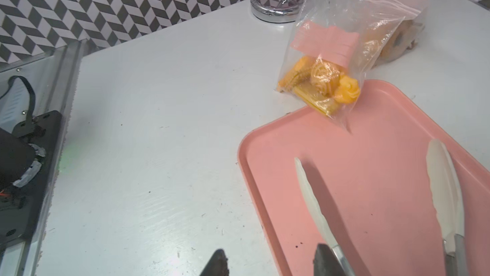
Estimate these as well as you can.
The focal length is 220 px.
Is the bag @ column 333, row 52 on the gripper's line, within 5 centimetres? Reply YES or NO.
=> NO.
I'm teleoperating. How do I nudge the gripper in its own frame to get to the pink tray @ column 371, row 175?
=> 12.4 centimetres to the right; 6.3 centimetres down; 13.9 centimetres forward.
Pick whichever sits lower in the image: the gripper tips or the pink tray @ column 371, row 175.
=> The gripper tips.
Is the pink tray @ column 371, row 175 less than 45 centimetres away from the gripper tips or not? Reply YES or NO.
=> YES.
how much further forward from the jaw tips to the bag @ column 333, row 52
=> 23.1 centimetres.
